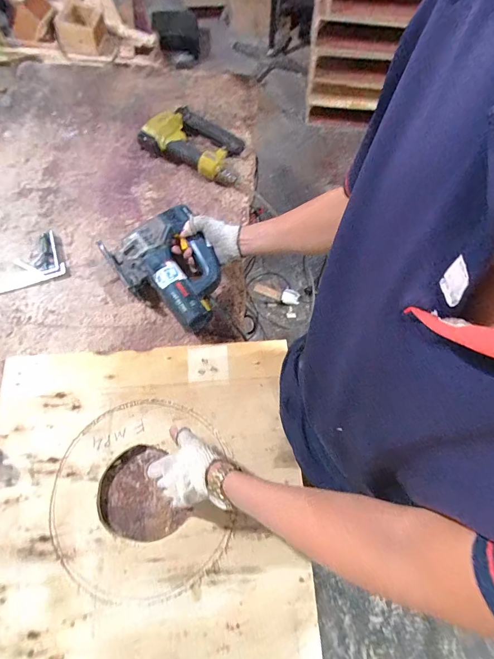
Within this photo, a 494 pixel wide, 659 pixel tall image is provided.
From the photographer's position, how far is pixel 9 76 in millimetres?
1593

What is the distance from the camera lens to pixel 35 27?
142.6cm

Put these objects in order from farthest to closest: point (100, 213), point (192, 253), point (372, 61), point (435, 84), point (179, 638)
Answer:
1. point (372, 61)
2. point (100, 213)
3. point (192, 253)
4. point (179, 638)
5. point (435, 84)

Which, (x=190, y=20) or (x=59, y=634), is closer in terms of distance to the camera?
(x=59, y=634)

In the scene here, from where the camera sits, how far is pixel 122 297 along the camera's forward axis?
0.70 m

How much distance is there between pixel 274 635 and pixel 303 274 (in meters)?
1.20

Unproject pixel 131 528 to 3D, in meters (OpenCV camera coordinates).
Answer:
(-0.189, 0.325, 0.562)

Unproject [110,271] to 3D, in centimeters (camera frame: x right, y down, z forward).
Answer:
(-28.3, -12.0, 71.1)

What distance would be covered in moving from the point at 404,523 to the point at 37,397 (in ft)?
1.99

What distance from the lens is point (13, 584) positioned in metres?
0.52

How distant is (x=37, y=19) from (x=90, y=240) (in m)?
1.40

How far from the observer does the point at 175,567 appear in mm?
538

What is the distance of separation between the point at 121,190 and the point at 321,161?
1177 mm

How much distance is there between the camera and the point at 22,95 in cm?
87.9

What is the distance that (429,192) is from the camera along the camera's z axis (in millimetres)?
215

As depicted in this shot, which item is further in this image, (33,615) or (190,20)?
(190,20)

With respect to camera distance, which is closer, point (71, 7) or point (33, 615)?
point (33, 615)

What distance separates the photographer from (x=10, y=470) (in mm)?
578

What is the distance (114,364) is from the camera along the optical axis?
637 millimetres

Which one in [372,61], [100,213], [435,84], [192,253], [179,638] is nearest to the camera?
[435,84]

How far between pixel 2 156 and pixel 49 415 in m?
0.62

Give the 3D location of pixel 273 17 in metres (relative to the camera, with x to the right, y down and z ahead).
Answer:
(0.123, -1.455, 1.602)

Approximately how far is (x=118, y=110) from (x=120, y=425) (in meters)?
0.76
